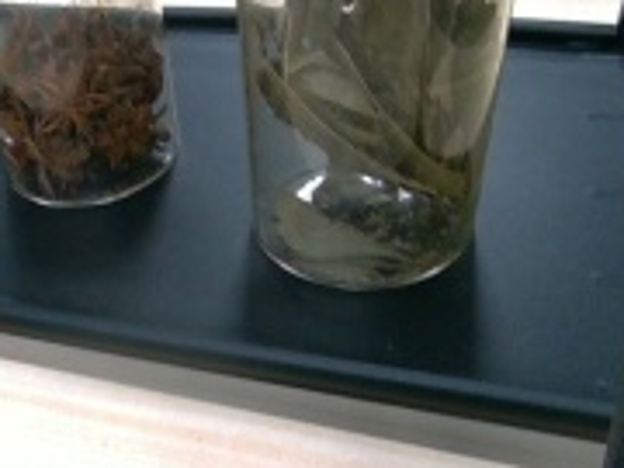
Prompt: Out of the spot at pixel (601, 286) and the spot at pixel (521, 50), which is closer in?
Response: the spot at pixel (601, 286)

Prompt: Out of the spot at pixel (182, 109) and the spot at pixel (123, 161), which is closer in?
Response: the spot at pixel (123, 161)

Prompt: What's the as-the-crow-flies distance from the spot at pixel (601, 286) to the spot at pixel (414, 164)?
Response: 6.3cm

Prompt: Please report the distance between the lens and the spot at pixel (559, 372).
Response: 19.0cm

